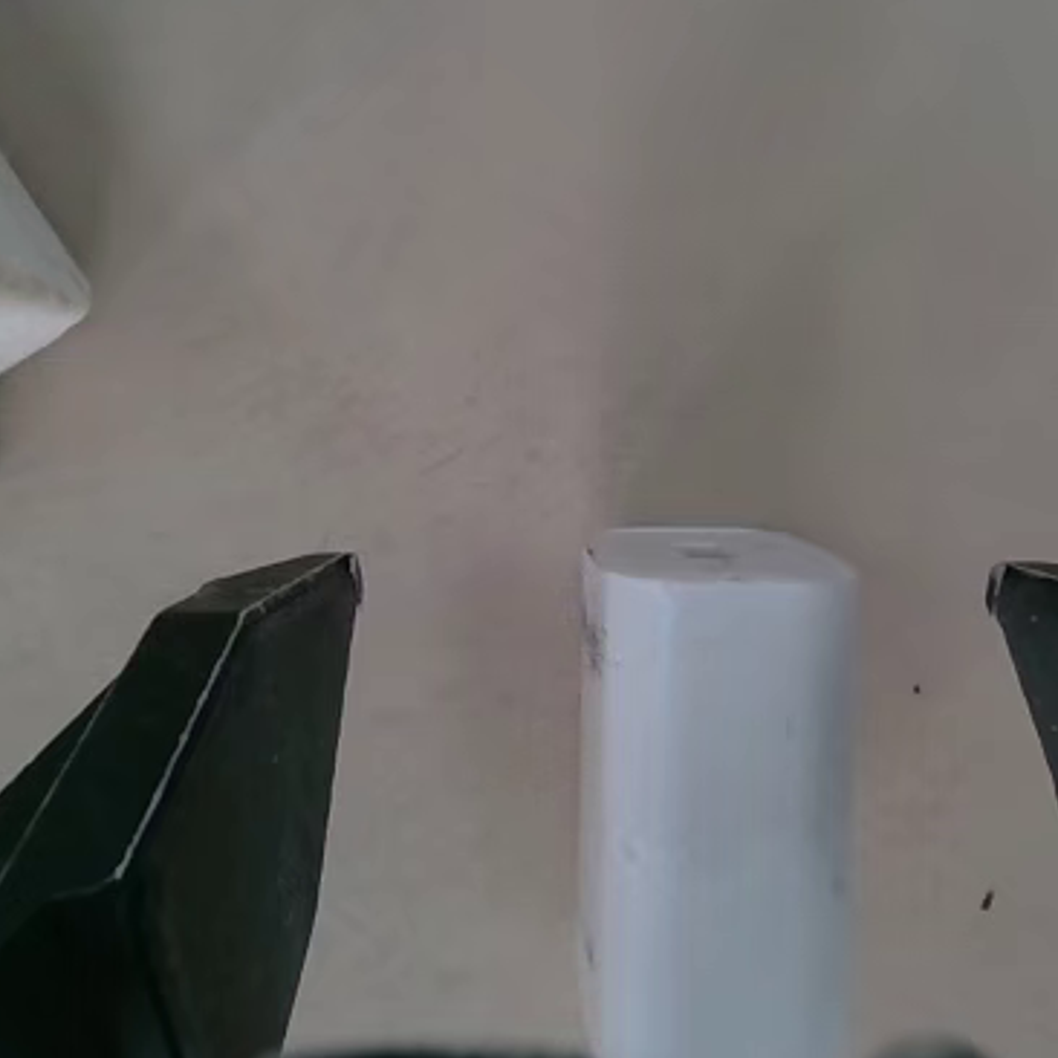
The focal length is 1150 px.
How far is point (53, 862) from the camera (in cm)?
6.0
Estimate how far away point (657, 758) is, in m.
0.099
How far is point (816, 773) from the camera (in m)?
0.101
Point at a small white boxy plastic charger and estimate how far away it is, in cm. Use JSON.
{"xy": [721, 637], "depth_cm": 9.8}
